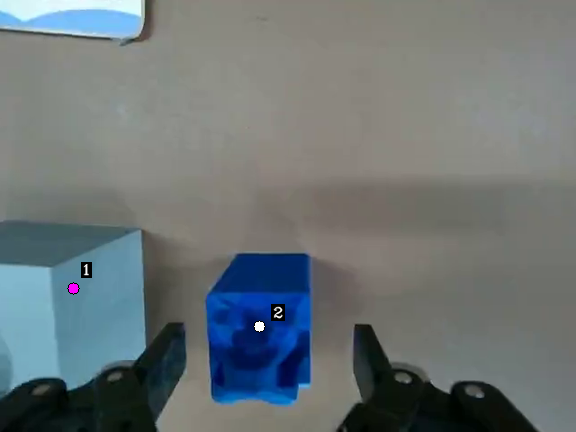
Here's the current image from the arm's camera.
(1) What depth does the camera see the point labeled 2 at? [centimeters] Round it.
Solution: 14
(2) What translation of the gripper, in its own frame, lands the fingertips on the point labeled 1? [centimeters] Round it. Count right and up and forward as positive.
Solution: -9, 2, 0
